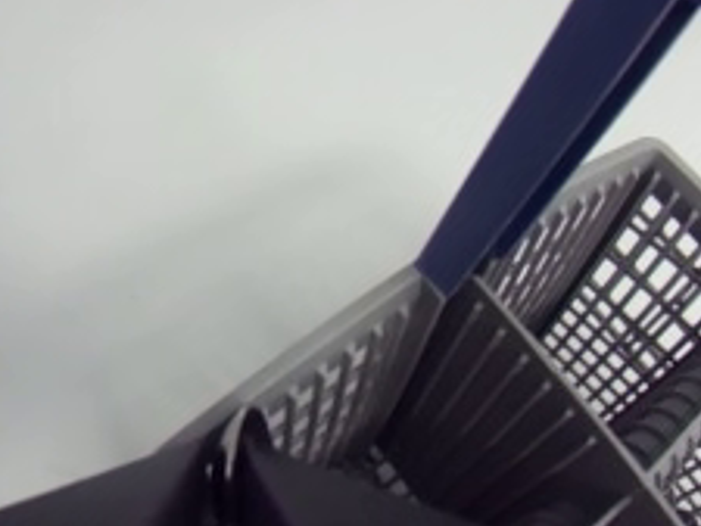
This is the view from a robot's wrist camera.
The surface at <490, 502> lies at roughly one hundred sixty-one millimetres from the camera.
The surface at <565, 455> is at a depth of one hundred thirty-one millimetres.
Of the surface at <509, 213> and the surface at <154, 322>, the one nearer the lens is the surface at <509, 213>.
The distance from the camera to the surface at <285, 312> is two hundred sixty-five millimetres.
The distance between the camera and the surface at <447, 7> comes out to three hundred eighty-three millimetres.
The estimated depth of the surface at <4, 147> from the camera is two hundred ninety millimetres.
